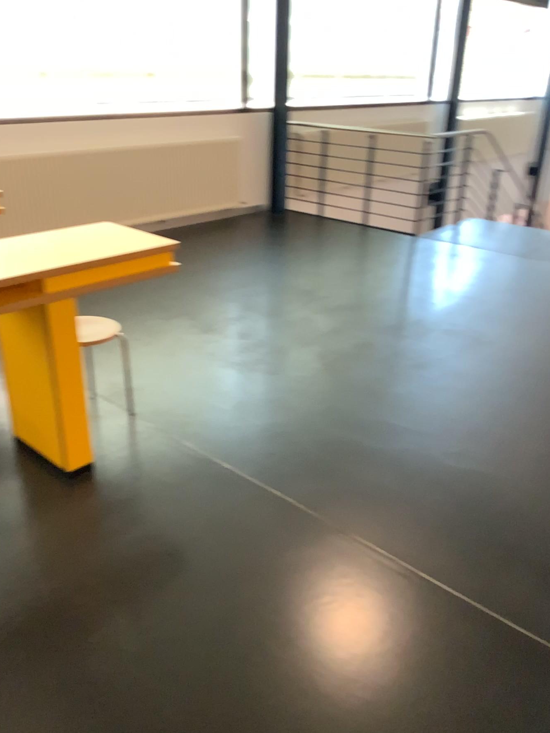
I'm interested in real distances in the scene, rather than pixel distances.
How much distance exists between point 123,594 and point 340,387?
1.77 m

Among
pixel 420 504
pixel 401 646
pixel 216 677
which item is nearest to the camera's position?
pixel 216 677

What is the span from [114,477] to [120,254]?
91cm

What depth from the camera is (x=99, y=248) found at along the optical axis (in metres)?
2.58

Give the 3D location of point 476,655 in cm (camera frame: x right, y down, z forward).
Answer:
(59, 86, 193)

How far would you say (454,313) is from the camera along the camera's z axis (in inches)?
183

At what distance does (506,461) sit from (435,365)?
1017 millimetres

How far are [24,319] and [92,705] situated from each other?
1.45 metres

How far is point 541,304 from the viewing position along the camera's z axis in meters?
4.86

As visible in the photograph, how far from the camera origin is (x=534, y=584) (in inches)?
86.5

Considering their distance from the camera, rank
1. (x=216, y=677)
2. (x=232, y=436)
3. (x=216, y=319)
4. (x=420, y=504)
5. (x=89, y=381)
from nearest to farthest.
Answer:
(x=216, y=677) → (x=420, y=504) → (x=232, y=436) → (x=89, y=381) → (x=216, y=319)

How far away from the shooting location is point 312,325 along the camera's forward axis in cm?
437

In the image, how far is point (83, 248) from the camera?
257 cm

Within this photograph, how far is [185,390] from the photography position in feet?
11.3

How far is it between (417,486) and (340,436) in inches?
18.9

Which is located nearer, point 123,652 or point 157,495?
point 123,652

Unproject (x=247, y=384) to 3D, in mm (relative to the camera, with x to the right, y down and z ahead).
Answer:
(-149, 96, 3534)

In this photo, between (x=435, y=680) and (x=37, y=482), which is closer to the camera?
(x=435, y=680)

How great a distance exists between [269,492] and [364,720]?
1.04m

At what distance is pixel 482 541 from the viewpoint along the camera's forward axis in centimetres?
240

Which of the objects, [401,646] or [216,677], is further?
[401,646]

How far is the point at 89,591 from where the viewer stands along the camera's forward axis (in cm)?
211

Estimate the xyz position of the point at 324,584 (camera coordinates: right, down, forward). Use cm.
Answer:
(17, 73, 217)
